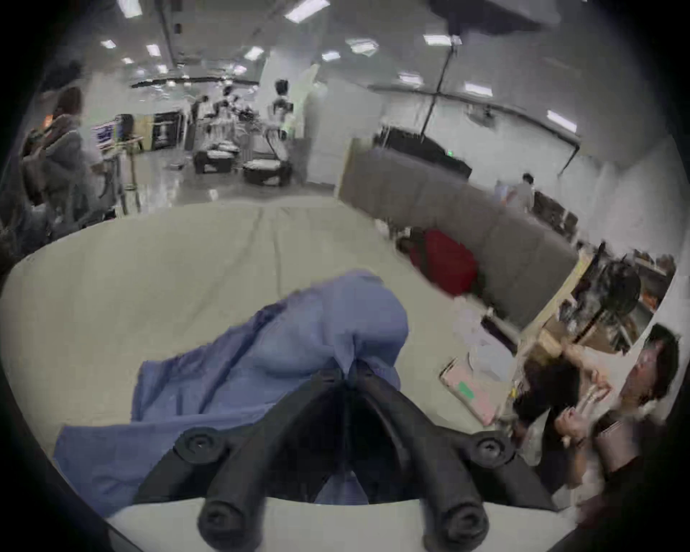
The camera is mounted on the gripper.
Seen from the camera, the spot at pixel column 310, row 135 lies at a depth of 2598 mm.
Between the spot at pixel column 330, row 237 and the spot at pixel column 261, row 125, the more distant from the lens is the spot at pixel column 261, row 125.
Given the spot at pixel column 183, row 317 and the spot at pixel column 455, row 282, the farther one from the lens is the spot at pixel column 455, row 282.
